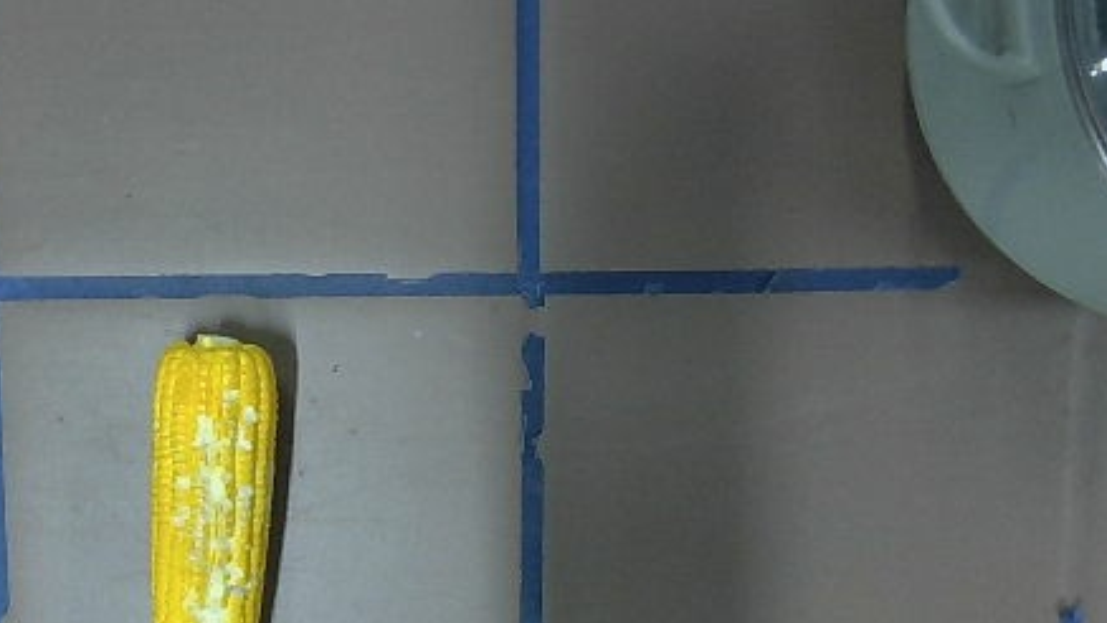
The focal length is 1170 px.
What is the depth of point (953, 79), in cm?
42.7
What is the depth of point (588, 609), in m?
0.53
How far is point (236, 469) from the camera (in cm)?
48.1
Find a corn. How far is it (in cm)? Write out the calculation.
Pixel: (214, 386)
Opposite edges: (154, 546), (268, 550)
Size in pixels = √((268 − 154)² + (550 − 546)²) = 114 px
Real size ≈ 4.7 cm
Depth = focal length × real size / size in pixels = 1170 × 4.7 / 114 = 48.2 cm
